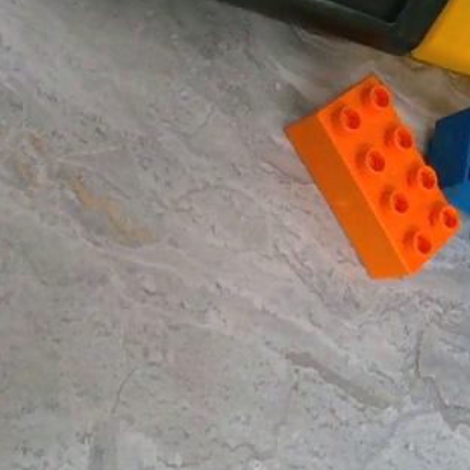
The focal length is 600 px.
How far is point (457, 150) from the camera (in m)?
0.218
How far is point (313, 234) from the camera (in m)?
0.207
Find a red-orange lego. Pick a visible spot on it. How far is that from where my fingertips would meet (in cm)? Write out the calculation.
Where the fingertips would meet: pixel (196, 462), depth ≈ 9.3 cm
Red-orange lego: pixel (360, 155), depth ≈ 19.5 cm
Forward = object depth − fingertip depth = 19.5 − 9.3 = 10.2 cm
Right of the fingertips ≈ 5.5 cm
Down from the fingertips ≈ -6.2 cm
Total distance = √(forward² + right² + down²) = √(10.2² + 5.5² + (-6.2)²) = 13.1 cm
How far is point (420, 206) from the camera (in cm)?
20.4
